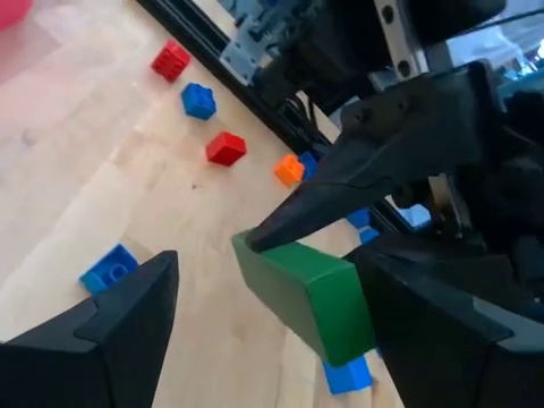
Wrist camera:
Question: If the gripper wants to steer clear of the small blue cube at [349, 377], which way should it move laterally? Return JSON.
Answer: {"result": "left"}

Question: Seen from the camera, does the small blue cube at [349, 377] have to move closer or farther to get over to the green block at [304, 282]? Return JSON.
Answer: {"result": "closer"}

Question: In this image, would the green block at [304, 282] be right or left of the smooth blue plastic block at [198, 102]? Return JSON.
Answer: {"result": "right"}

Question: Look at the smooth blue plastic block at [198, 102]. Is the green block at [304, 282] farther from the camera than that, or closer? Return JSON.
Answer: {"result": "closer"}

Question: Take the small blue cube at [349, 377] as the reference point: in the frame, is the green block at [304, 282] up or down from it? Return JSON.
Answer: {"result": "up"}

